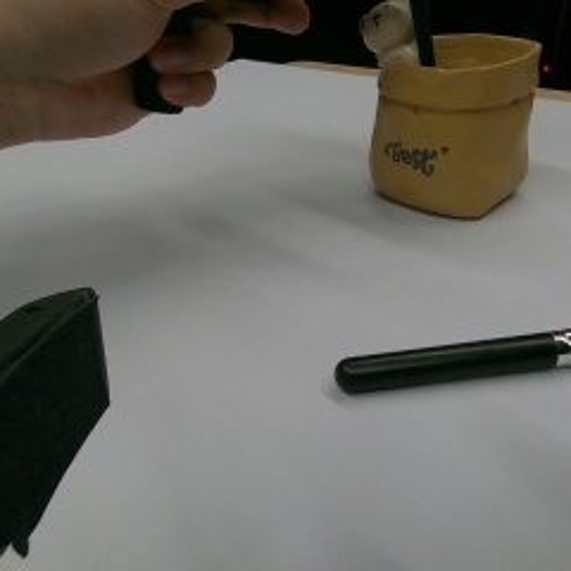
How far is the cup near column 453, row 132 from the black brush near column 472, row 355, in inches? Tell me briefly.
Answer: It's about 4.8 inches.
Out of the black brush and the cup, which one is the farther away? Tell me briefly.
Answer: Probably the cup.
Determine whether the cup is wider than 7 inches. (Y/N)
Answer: N
